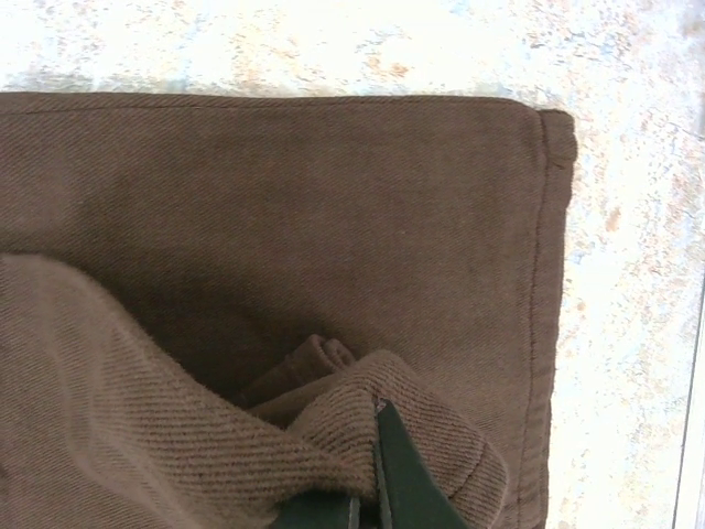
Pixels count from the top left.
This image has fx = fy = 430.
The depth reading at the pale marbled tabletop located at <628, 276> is 19.6 centimeters.
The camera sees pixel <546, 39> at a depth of 16.9 centimeters.
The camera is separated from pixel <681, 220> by 19.5 centimeters.
